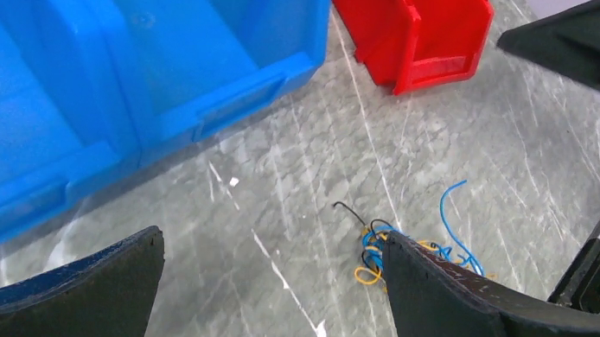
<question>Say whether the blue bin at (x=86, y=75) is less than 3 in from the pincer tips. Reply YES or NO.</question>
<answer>NO.</answer>
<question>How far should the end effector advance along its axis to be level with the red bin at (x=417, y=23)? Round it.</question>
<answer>22 cm.</answer>
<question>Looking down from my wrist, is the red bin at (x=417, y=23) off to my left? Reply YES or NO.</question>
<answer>NO.</answer>
